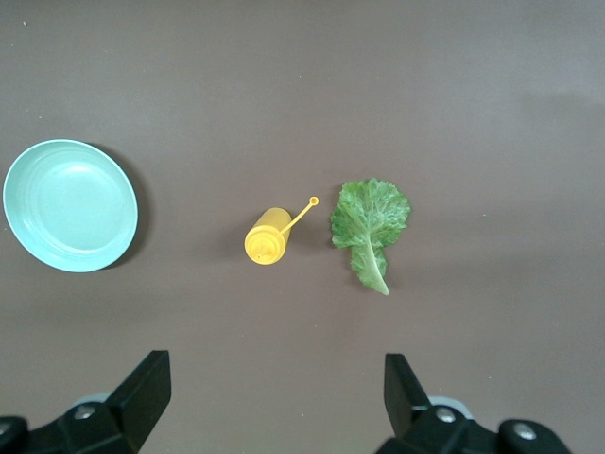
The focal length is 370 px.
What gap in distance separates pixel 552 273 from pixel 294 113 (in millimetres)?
473

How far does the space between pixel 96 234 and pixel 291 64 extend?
39.0 cm

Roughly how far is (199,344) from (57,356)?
0.248m

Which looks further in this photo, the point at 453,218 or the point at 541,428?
the point at 453,218

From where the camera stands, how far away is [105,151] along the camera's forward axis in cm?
54.4

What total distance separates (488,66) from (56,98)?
623mm

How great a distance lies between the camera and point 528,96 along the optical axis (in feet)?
1.700

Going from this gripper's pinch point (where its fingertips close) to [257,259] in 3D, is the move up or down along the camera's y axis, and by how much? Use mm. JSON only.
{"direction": "up", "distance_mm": 24}

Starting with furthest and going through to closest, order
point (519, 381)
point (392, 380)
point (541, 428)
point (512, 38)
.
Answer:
point (519, 381) > point (512, 38) > point (392, 380) > point (541, 428)

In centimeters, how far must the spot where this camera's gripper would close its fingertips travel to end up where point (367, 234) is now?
39.3

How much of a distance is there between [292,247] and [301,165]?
0.127 meters

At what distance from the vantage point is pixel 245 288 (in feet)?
1.921

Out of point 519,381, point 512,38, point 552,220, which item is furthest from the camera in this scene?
point 519,381

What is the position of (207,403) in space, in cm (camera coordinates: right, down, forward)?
(-16.9, 30.3, 63.1)

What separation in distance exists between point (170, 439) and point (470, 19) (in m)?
0.826

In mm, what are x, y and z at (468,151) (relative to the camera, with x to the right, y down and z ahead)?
(241, -113, 535)

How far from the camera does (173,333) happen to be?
60.4 centimetres

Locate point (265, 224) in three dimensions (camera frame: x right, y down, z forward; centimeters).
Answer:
(-4.7, -0.5, 43.7)

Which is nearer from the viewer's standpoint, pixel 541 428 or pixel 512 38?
pixel 541 428

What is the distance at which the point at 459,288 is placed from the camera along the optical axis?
58.0 centimetres

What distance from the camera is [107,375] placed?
0.622 meters

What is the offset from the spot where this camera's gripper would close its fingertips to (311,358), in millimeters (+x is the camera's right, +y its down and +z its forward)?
(22, 158, 446)

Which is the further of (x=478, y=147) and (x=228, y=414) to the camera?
(x=228, y=414)

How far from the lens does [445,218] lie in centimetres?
55.7

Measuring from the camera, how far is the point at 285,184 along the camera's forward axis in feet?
1.804

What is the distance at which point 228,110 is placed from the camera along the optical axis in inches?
20.80

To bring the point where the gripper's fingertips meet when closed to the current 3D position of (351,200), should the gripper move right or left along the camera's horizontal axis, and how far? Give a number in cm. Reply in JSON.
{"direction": "right", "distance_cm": 7.8}
